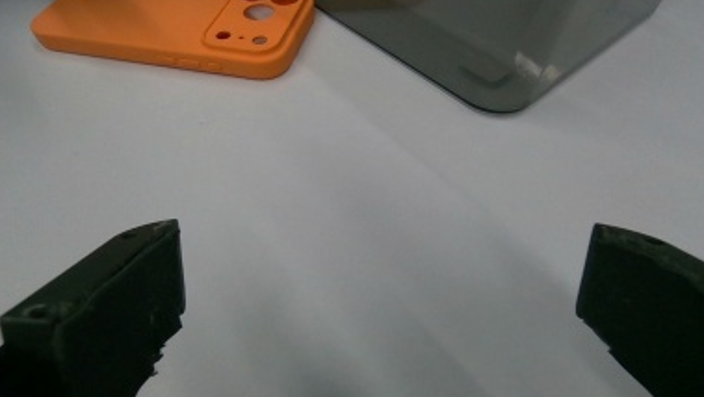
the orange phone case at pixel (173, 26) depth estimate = 21.7 cm
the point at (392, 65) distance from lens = 21.7 cm
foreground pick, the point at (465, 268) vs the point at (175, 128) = the point at (465, 268)
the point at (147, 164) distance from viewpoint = 17.6 cm
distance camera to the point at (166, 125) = 19.1 cm
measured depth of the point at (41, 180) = 17.2 cm
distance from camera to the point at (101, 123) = 19.2 cm
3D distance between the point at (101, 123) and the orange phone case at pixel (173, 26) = 6.7 cm
